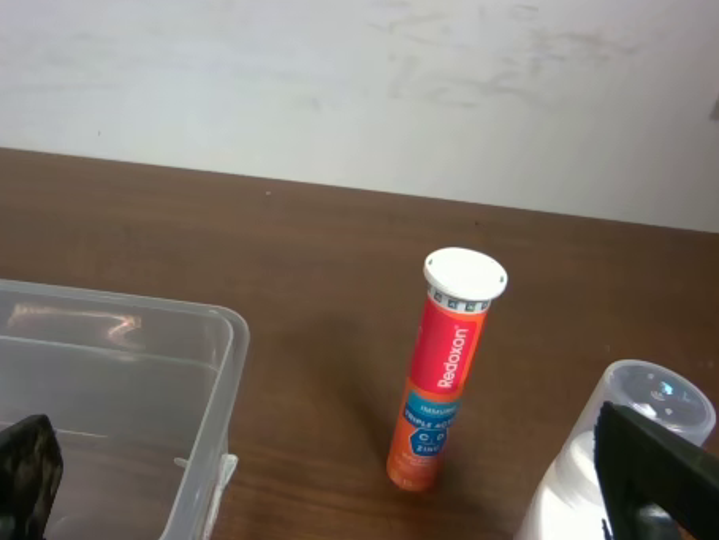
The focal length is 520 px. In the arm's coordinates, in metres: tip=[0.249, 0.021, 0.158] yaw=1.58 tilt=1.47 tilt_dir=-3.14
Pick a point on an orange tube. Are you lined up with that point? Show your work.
Orange tube: at (445, 369)
Where the gripper would land if lowered vertically: below the image
Gap right in the image: about 0.068 m
Gap up in the image: about 0.107 m
Image right, in the arm's axes = (cos(yaw), sin(yaw)) = (cos(1.58), sin(1.58)) = (-0.009, 1.000)
Image up, in the arm's axes = (-sin(yaw), cos(yaw)) = (-1.000, -0.009)
Move = gap right * image right + gap up * image up = 0.068 * (-0.009, 1.000) + 0.107 * (-1.000, -0.009) = (-0.108, 0.067) m
New position = tip + move = (0.249, 0.021) + (-0.108, 0.067) = (0.141, 0.088) m
Length of the move = sqrt((-0.108)^2 + 0.067^2) = 0.127 m
Lined up (within 0.02 m)? 0.127 >= 0.02, so no
